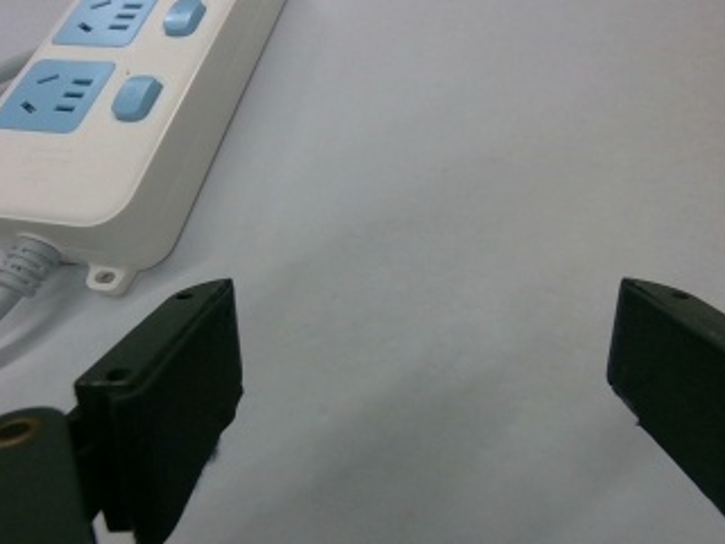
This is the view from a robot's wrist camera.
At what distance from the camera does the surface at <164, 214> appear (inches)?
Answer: 6.3 in
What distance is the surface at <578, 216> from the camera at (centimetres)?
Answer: 15.6 cm
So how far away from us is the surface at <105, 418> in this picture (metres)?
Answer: 0.065 m
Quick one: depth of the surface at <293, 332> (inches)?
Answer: 5.9 in
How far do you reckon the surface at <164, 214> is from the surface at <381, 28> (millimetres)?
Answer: 125 mm
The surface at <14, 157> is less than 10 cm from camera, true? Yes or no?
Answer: No
